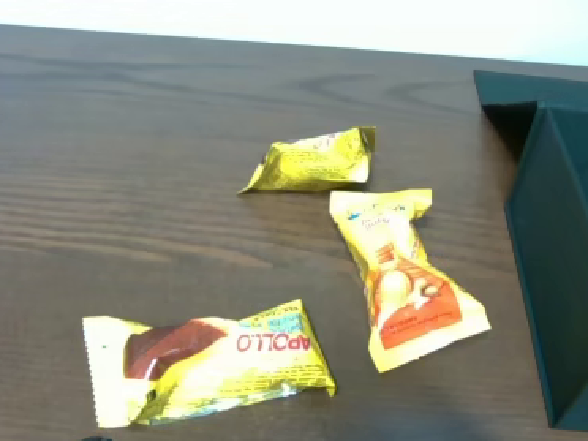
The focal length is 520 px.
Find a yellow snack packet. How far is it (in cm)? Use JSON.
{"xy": [196, 369], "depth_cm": 23.8}
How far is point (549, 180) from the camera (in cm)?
29.5
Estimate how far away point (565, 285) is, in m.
0.256
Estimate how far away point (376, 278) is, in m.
0.286
